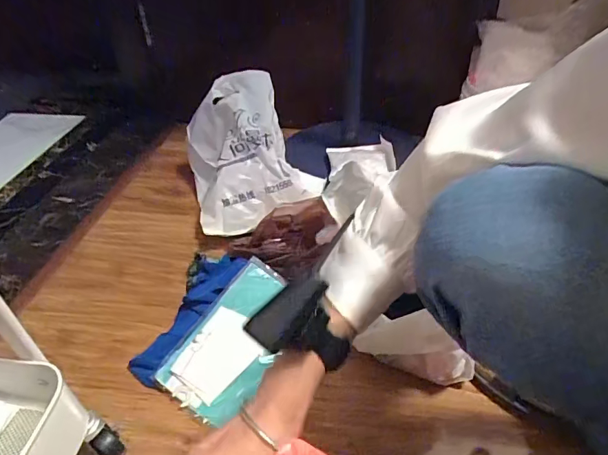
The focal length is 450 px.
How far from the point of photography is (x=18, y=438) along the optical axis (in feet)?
1.458

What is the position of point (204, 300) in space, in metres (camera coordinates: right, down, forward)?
(-0.149, 0.109, 0.667)

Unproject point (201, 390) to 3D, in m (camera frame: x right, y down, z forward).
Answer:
(-0.135, 0.214, 0.584)

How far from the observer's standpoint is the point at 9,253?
808 mm

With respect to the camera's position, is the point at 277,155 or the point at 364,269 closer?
the point at 364,269

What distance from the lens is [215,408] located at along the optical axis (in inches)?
22.49

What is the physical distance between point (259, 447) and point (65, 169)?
3.030ft

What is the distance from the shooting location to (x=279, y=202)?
0.833 m

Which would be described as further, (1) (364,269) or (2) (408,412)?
(2) (408,412)

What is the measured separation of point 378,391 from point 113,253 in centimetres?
53.9

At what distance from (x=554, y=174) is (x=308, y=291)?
18.3 centimetres

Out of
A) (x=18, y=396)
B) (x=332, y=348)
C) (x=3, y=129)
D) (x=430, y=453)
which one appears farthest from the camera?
(x=3, y=129)

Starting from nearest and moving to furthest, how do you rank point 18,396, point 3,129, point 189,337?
point 18,396, point 189,337, point 3,129

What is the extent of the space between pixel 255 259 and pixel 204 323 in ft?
0.405

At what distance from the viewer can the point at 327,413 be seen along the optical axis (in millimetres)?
565

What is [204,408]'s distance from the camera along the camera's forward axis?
1.878 ft

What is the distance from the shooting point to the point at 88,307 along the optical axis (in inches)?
28.75

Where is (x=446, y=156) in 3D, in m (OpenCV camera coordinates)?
(0.097, -0.049, 0.309)

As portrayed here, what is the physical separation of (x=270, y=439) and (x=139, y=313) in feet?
1.450

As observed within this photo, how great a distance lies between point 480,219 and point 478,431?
16.30 inches

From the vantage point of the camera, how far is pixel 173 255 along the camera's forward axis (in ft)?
2.678

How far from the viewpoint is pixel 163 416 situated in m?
0.570
